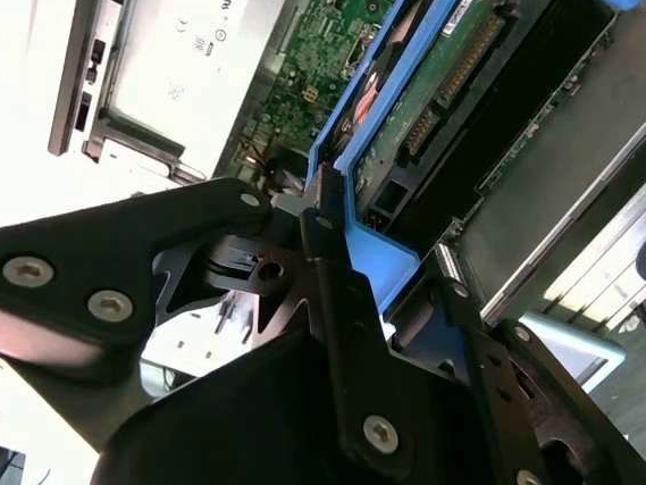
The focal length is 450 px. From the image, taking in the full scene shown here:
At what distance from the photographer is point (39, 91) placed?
278mm

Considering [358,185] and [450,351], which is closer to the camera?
[450,351]

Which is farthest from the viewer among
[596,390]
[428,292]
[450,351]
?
[596,390]

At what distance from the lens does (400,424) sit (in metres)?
0.07

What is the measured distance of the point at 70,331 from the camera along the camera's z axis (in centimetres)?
6.2

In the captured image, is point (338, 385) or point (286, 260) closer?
point (338, 385)

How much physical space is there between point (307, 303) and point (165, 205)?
3.6 centimetres

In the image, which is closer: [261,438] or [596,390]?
[261,438]

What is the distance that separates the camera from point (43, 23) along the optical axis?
258 millimetres

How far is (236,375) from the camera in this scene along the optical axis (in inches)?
2.78

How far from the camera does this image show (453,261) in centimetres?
45.5

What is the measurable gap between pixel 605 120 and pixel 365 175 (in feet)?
0.91

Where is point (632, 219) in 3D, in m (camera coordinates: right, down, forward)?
(0.351, -0.026, 0.494)

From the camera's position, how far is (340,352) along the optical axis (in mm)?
74

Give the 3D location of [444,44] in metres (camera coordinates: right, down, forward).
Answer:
(0.035, -0.056, 0.127)

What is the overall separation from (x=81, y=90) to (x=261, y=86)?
0.583ft

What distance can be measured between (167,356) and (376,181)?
0.56m

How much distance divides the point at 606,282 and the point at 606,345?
0.279 ft

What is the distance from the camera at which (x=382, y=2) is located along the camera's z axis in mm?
382

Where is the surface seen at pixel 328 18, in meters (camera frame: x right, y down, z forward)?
(0.005, -0.194, 0.390)

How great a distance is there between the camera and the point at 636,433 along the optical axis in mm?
1952

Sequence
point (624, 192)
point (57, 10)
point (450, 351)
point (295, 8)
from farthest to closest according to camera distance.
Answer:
point (295, 8)
point (624, 192)
point (57, 10)
point (450, 351)

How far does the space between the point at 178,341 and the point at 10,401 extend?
1.874ft
